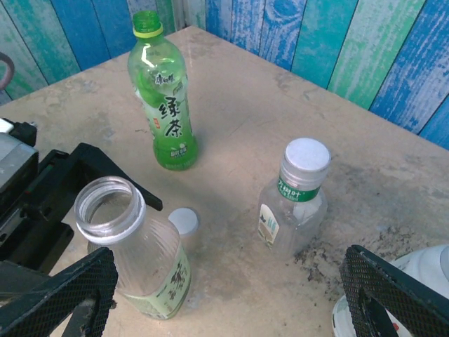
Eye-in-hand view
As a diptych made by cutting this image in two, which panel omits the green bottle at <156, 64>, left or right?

right

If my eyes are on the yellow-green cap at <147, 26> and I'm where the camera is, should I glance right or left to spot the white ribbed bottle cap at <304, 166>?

right

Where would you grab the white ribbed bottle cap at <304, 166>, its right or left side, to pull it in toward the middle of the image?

left

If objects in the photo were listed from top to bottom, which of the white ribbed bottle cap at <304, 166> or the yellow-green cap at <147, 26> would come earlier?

the yellow-green cap

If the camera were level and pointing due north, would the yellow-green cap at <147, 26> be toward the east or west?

west

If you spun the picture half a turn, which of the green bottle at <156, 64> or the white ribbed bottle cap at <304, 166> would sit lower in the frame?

the green bottle

